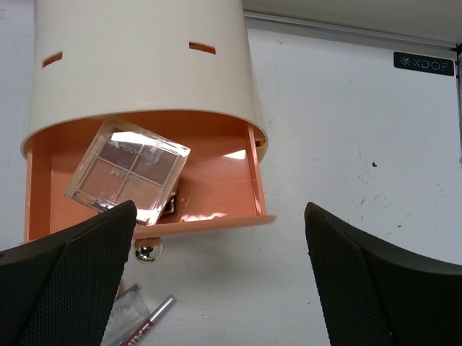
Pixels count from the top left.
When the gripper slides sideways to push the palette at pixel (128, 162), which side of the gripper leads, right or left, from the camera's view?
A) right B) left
B

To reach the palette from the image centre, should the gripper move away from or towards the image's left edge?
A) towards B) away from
A

